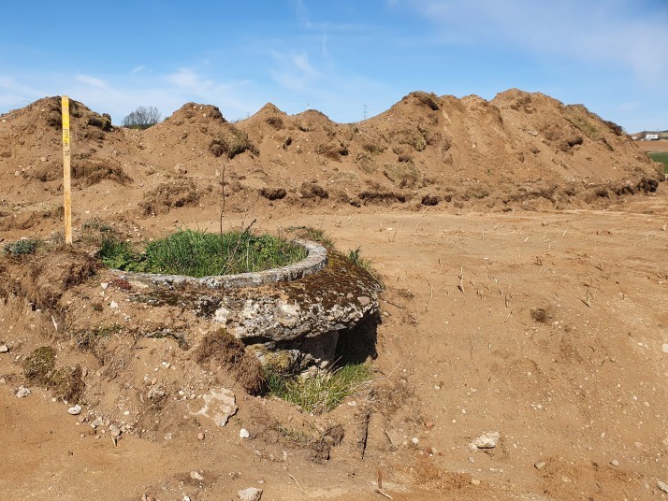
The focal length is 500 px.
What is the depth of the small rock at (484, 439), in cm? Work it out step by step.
Edge pixels: (470, 442), (499, 441)
Actual span ≈ 27.6 cm
Span in pixels = √((499 - 470)² + (442 - 441)²) = 29 px
Distance = focal length · actual span / span in pixels = 500 · 27.6 / 29 = 475.9 cm
